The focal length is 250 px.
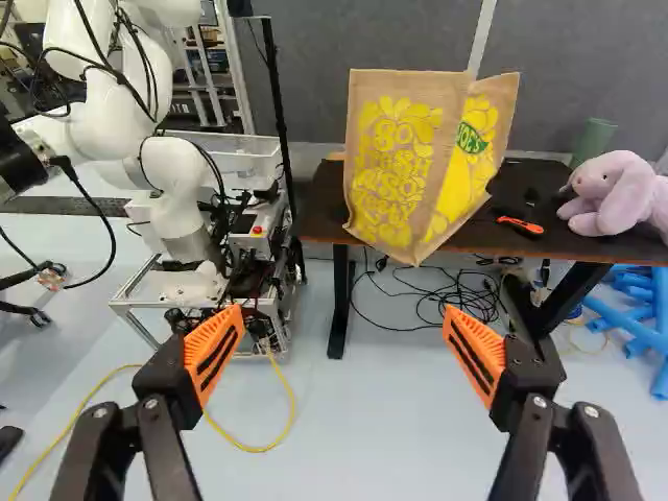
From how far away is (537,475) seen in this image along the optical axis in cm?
8.0

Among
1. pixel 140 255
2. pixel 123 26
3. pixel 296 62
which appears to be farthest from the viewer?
pixel 140 255

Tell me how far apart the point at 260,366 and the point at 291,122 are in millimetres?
1020

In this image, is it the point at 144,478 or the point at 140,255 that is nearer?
the point at 144,478

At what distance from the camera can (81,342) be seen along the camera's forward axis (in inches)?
41.06

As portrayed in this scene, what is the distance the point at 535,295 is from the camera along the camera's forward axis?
1.123 m

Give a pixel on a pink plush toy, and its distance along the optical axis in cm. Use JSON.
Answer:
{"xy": [616, 193], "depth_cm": 52.8}

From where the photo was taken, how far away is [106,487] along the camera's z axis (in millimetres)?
83

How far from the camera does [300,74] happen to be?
0.927 metres

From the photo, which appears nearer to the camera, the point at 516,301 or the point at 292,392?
the point at 292,392

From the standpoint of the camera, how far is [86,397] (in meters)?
0.886

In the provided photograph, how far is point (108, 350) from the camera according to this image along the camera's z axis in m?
1.028

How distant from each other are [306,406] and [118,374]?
75.9 cm

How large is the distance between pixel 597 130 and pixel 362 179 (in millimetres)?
967

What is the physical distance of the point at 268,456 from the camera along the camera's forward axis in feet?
2.581

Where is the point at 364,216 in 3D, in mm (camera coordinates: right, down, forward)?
(49, -100, 553)

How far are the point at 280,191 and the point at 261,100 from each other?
1.236 ft

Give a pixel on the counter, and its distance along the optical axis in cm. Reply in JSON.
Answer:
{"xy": [321, 209], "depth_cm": 69.1}

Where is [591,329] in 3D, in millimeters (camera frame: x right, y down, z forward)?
(1157, 314, 1127)
